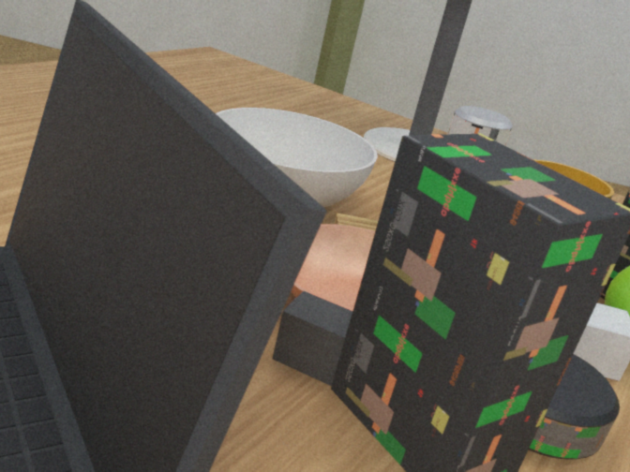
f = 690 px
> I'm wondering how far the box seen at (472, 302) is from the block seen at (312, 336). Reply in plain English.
It's about 13.2 cm.
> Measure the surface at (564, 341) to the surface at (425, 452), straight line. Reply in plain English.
I get 9.6 cm.
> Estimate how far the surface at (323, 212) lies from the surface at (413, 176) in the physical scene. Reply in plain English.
Looks like 15.1 cm.
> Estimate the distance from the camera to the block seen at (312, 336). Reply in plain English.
It's 44.5 cm away.
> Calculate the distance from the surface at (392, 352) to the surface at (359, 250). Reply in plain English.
20.8 cm
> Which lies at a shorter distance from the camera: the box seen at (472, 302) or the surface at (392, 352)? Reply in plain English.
The box seen at (472, 302), by the look of it.
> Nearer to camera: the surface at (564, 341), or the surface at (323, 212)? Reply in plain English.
The surface at (323, 212).
